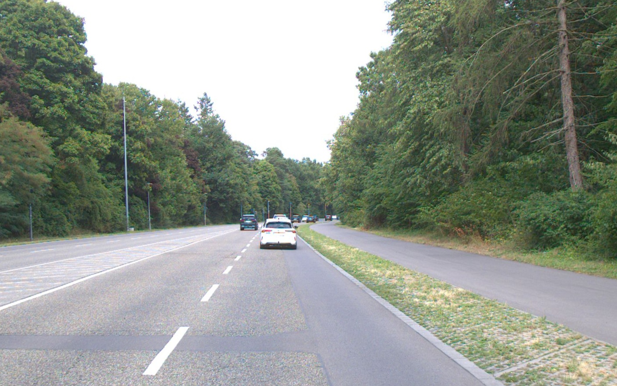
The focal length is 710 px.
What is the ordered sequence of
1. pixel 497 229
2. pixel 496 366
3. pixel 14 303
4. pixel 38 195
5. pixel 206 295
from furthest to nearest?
pixel 38 195 > pixel 497 229 > pixel 206 295 > pixel 14 303 > pixel 496 366

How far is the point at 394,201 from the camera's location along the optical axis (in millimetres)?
50891

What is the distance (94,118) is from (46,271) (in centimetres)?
3907

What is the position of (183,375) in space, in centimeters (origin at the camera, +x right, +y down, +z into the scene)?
(-123, 170, 686)

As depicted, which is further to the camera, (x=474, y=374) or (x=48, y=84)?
(x=48, y=84)

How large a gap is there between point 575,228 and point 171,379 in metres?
19.9

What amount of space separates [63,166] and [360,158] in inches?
1398

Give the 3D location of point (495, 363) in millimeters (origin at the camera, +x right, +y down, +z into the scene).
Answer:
(2008, 1746, 7662)

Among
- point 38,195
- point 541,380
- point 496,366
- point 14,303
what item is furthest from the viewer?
point 38,195

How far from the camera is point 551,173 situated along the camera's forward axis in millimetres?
30564

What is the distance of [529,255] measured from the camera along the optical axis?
23234mm

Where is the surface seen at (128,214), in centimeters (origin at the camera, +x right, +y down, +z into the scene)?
(-1963, 216, 7645)

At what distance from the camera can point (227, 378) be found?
6744mm

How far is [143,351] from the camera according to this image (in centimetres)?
794

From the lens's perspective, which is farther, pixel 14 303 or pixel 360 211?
pixel 360 211

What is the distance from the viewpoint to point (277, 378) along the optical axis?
675 cm

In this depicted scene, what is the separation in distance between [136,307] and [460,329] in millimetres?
5348

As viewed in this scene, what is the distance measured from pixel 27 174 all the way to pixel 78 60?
14.8 metres

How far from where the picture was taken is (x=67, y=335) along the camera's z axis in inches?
359

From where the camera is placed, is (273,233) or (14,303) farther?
(273,233)

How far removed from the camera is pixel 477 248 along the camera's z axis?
1154 inches

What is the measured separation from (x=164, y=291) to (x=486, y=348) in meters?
7.75

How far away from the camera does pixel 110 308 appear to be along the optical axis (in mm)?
11665
